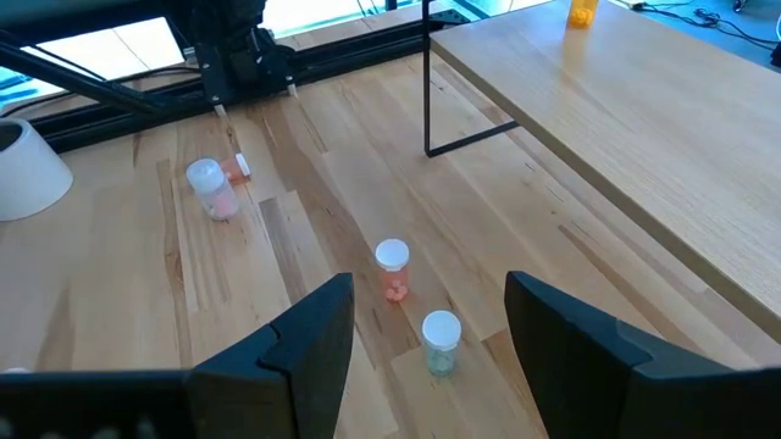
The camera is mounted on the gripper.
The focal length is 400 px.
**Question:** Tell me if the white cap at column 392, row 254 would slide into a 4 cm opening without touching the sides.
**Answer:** Yes.

